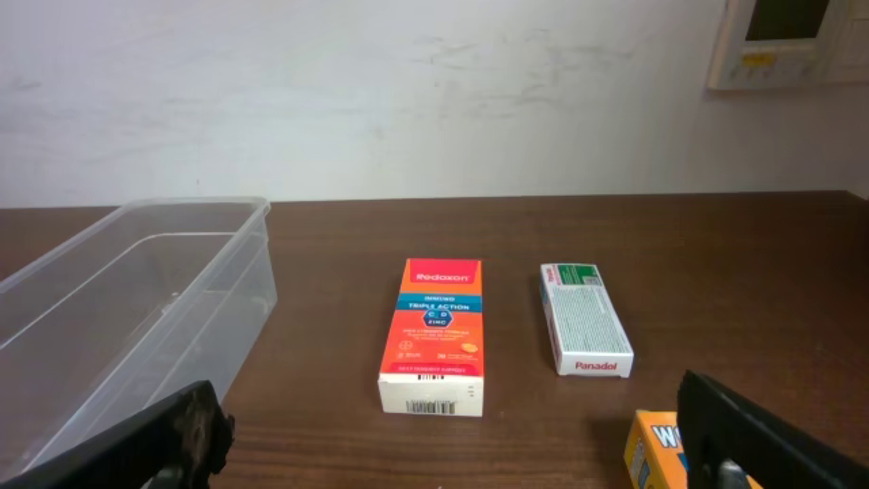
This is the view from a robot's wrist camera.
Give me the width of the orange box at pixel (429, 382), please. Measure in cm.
6.7 centimetres.

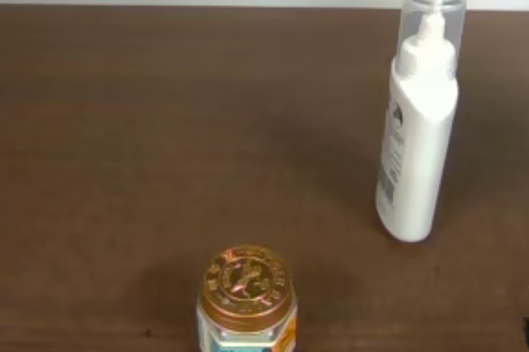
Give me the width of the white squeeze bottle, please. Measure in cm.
3.2 centimetres.

